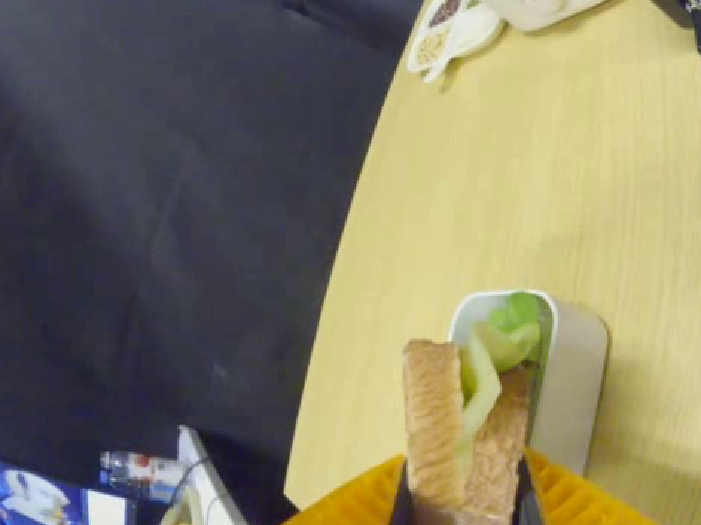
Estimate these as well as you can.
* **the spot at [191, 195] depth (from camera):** 33.7 in
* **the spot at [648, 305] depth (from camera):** 7.3 in
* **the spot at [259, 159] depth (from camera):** 34.4 in
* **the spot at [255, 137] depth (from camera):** 33.8 in
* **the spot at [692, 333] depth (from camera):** 6.3 in
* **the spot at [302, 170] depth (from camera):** 35.6 in
